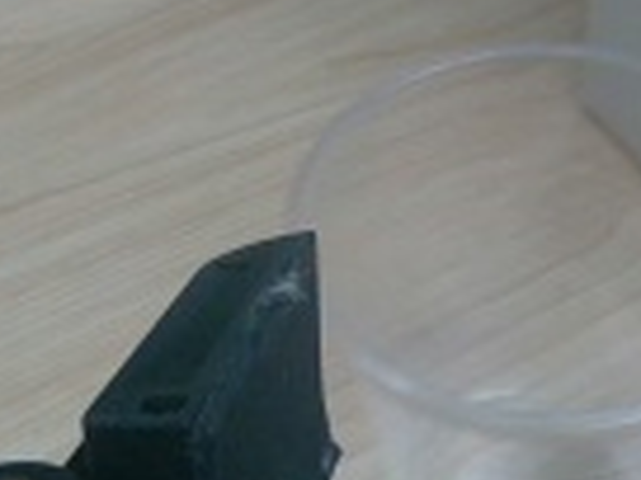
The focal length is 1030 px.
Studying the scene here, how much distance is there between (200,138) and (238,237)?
0.038 m

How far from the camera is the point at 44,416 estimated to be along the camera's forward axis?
0.779 ft

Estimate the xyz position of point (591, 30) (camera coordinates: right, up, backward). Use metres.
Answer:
(0.071, 0.055, -0.260)

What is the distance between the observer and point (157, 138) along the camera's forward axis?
291 mm

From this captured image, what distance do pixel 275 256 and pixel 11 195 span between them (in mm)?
193

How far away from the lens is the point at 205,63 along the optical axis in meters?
0.310

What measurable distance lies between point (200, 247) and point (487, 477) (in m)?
0.140

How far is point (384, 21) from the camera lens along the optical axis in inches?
12.38

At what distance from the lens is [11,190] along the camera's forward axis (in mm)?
285

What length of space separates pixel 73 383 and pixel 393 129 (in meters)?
0.114

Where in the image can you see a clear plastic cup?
(544,355)

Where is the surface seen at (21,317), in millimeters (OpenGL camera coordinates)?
(-69, -19, -257)

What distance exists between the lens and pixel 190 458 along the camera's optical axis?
0.074 m

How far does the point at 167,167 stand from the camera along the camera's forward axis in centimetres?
28.4

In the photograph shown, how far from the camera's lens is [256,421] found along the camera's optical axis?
0.085 m
